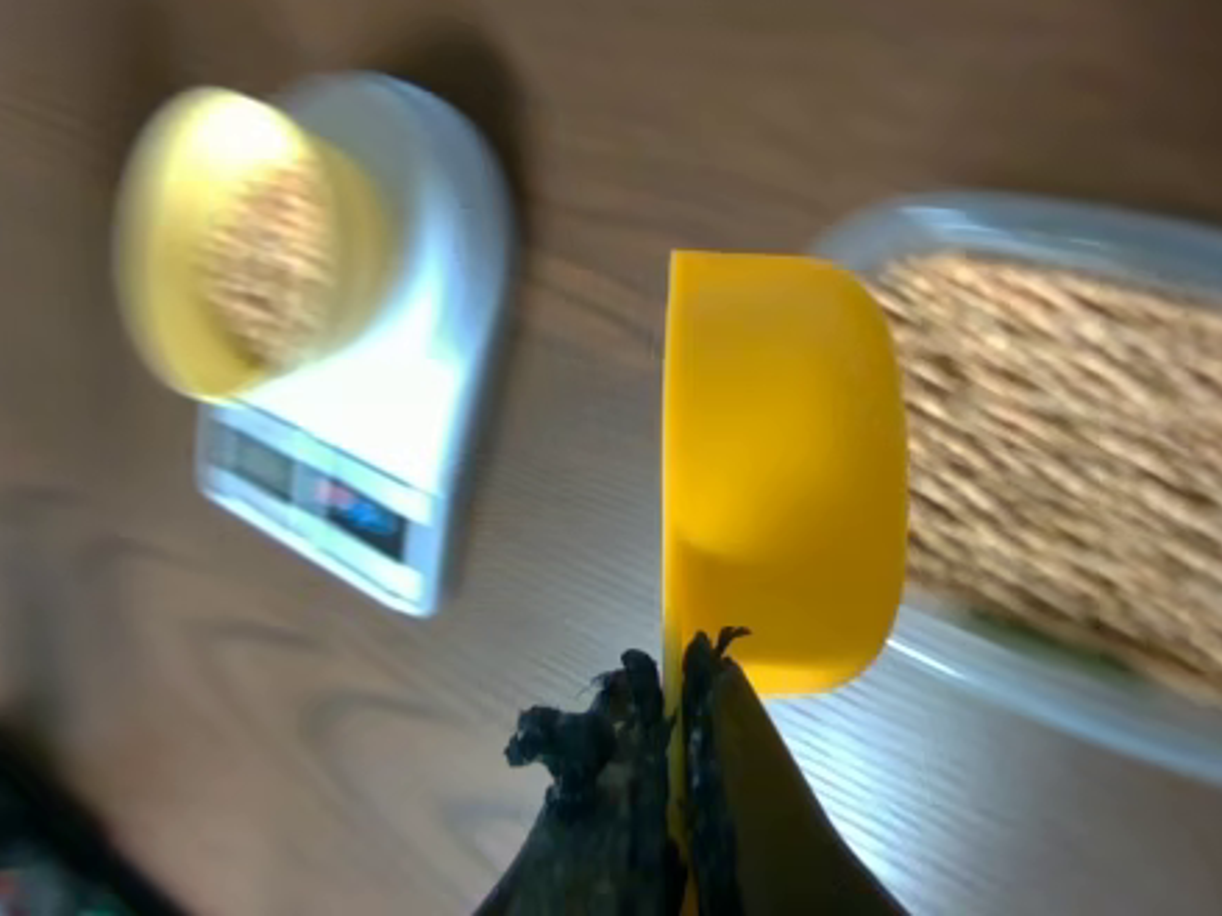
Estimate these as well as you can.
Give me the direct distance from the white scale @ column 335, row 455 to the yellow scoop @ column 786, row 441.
33.5 centimeters
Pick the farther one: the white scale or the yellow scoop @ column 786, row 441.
the white scale
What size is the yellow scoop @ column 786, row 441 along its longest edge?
5.9 centimeters
